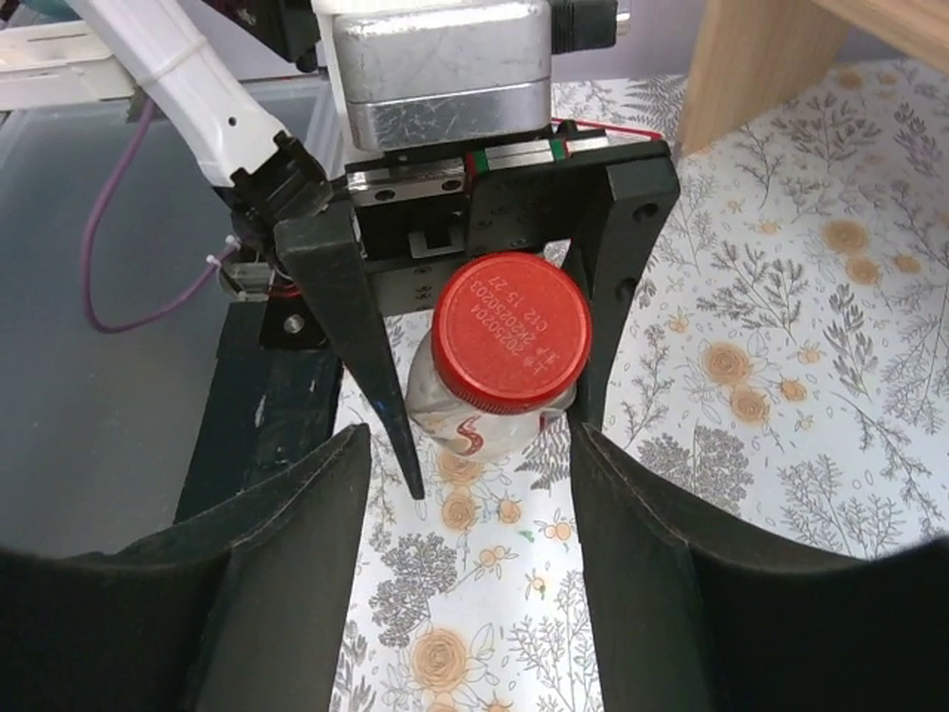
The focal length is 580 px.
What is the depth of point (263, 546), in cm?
7.5
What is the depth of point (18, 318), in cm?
62.0
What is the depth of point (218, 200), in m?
0.66
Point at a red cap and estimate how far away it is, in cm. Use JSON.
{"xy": [512, 318], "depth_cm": 14.2}
